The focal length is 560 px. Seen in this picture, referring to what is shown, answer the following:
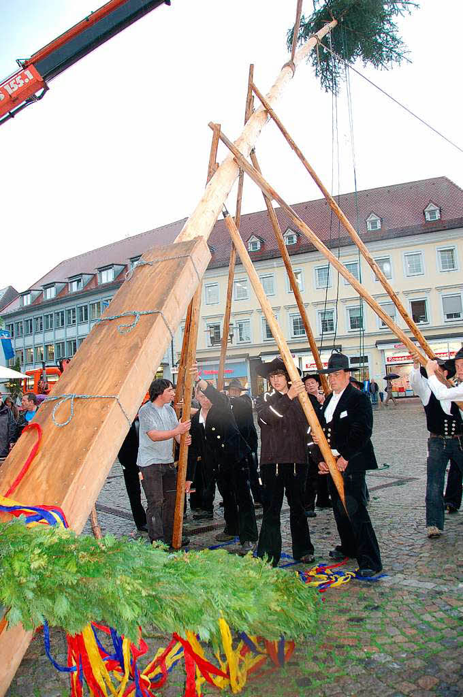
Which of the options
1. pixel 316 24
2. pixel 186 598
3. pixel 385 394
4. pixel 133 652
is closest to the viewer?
pixel 186 598

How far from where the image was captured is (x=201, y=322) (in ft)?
139

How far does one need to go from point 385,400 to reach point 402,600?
3126 cm

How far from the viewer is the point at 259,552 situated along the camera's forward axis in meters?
4.92

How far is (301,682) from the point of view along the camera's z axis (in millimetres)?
2922

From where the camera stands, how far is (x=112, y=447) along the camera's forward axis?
9.38 feet

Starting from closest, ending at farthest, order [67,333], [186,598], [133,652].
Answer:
[186,598]
[133,652]
[67,333]

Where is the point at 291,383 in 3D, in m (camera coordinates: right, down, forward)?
(0.56, 0.33, 5.21)

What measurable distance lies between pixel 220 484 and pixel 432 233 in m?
33.7

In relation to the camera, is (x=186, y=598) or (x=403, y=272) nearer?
(x=186, y=598)

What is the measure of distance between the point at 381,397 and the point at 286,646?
104 ft

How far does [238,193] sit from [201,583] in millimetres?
6019

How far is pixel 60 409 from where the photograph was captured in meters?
3.05

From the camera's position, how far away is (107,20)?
32.3 feet

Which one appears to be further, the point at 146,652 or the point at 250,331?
the point at 250,331

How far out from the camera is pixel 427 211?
3703 centimetres

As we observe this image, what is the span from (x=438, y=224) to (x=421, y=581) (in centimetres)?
3550

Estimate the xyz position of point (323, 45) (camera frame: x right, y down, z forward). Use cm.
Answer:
(135, -444, 814)

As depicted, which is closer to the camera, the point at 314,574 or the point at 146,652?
the point at 146,652

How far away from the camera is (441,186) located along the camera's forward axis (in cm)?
3922

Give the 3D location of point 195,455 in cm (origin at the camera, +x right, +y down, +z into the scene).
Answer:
(-50, 148, 773)

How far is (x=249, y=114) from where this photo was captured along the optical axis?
6852 mm

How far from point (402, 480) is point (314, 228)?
110ft
